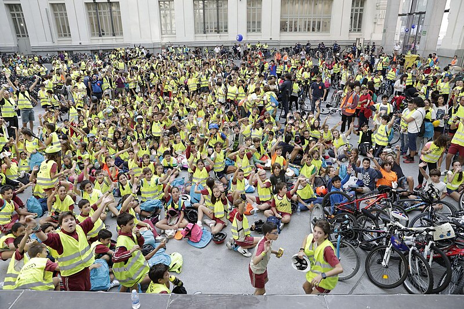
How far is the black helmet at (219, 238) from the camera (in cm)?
577.0
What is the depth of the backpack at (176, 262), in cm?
515.6
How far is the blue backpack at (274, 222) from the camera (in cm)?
601.4
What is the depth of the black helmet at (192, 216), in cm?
643.0
